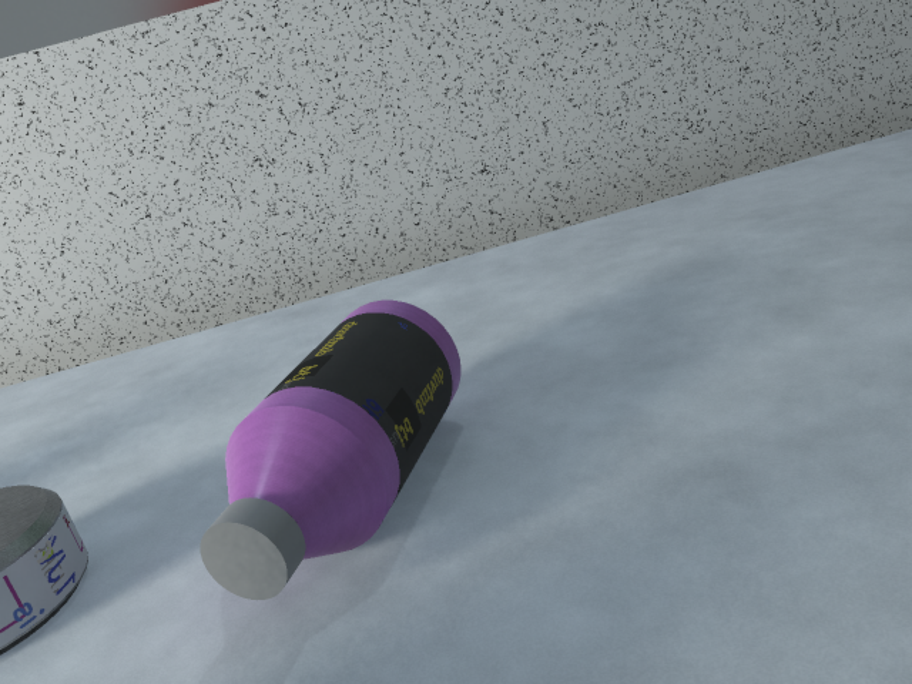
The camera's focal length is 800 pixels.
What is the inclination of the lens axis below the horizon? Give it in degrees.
20
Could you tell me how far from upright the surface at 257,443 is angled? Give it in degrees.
56
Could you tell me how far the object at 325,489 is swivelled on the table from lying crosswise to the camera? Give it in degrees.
74
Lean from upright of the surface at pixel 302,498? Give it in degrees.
26
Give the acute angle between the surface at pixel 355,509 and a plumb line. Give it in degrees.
11
